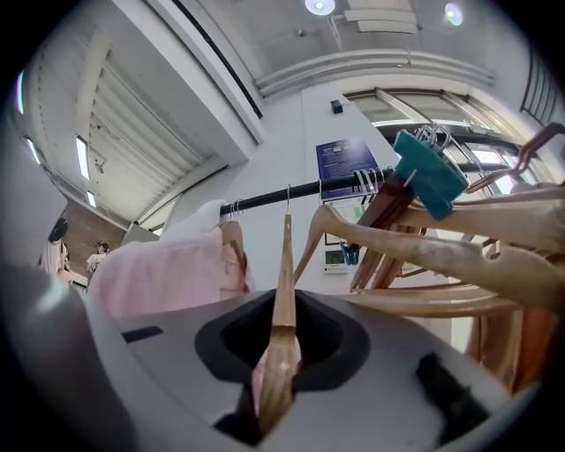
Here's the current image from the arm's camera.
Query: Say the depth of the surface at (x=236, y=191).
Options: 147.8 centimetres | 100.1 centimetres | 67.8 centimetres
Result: 100.1 centimetres
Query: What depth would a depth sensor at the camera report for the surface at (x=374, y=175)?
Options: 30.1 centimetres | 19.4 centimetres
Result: 19.4 centimetres
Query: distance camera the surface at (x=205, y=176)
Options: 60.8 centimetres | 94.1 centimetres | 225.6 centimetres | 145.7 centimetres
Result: 145.7 centimetres
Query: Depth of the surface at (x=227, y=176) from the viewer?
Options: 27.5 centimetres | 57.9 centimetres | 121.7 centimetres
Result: 121.7 centimetres
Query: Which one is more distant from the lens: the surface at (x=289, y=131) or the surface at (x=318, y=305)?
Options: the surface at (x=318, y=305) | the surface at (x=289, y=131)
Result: the surface at (x=289, y=131)
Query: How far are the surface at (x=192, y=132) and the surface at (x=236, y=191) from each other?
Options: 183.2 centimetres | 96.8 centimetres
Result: 96.8 centimetres
